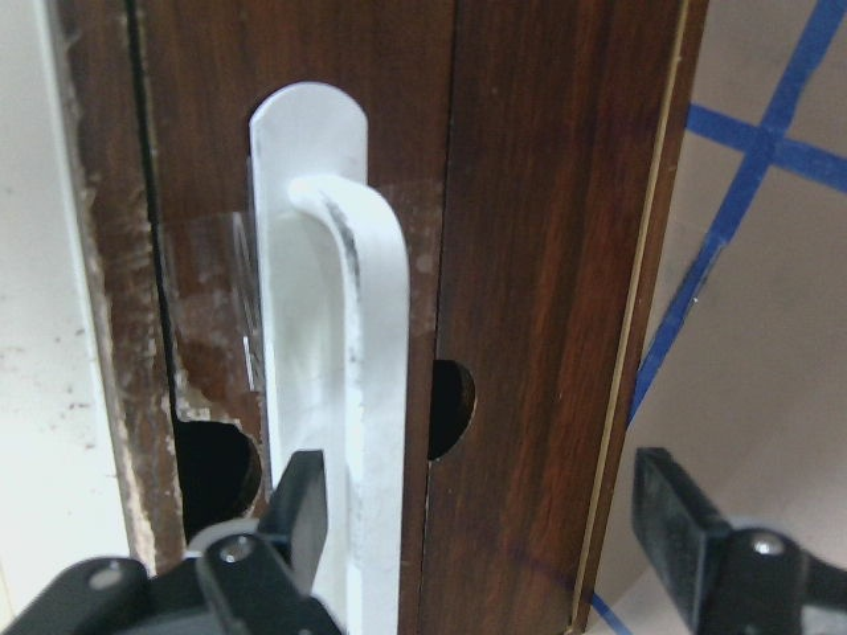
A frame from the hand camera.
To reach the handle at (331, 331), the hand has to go left.
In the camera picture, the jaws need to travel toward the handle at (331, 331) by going up.
